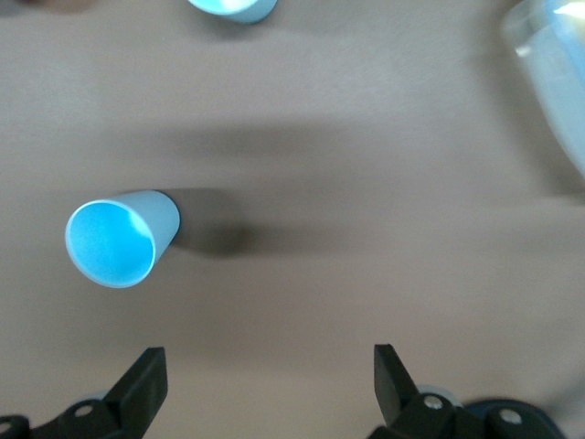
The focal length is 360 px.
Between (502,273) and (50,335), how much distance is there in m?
0.52

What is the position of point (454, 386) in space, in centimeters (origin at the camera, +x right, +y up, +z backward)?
(18.2, -18.8, -39.9)

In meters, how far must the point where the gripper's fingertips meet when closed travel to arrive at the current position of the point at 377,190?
0.21

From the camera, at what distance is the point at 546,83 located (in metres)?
0.26

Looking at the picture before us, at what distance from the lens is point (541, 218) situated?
0.33 m

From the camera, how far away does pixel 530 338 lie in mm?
371

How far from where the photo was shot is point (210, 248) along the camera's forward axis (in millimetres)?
369

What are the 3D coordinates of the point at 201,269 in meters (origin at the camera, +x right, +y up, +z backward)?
(-0.100, -0.052, -0.378)

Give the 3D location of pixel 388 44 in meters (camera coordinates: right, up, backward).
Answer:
(0.078, 0.147, -0.293)

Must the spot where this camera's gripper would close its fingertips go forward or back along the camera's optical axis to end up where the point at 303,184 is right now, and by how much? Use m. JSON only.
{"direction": "forward", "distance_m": 0.174}

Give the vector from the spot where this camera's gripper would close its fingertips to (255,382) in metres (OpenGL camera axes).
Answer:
(-0.036, -0.134, -0.257)

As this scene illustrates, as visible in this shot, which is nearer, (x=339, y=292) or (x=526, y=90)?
(x=526, y=90)

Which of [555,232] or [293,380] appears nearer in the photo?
[555,232]

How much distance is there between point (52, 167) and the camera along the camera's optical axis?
355 millimetres

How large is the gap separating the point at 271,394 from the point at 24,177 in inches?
14.29

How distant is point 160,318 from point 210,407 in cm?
13.6

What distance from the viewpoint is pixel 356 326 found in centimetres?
38.4

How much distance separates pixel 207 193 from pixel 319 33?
17.7 centimetres

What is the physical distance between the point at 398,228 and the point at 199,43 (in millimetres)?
247

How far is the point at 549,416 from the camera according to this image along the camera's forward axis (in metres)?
0.40

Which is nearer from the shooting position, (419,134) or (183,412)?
(419,134)

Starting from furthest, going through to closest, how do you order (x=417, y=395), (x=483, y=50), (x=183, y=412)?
(x=183, y=412), (x=483, y=50), (x=417, y=395)

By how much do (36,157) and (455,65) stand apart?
1.328ft

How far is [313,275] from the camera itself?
1.209 ft

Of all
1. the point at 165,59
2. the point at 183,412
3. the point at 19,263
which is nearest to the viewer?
the point at 165,59

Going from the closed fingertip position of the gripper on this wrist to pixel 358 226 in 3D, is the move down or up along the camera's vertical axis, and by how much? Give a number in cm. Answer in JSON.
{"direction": "up", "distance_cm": 5.4}

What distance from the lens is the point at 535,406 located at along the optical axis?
39.9 centimetres
